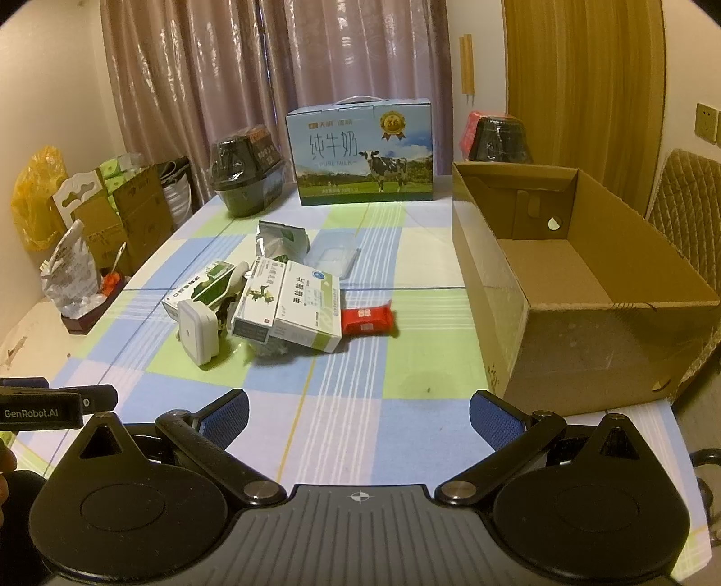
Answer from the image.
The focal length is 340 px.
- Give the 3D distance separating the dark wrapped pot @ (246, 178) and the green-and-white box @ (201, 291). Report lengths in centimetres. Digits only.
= 29.6
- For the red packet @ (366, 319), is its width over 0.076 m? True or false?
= False
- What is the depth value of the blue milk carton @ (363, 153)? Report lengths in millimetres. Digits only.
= 590
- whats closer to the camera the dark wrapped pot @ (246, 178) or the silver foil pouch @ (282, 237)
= silver foil pouch
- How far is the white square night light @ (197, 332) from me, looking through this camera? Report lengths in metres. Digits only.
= 0.332
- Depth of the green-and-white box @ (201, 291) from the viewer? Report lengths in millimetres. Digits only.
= 426
